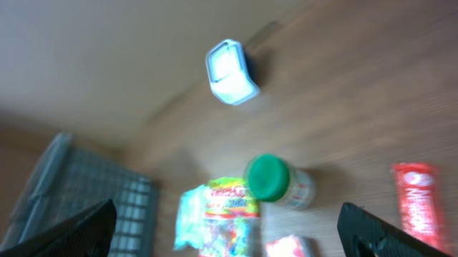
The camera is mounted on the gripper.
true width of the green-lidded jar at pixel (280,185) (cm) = 6
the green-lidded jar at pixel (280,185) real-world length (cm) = 11
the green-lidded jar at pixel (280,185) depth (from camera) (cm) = 30
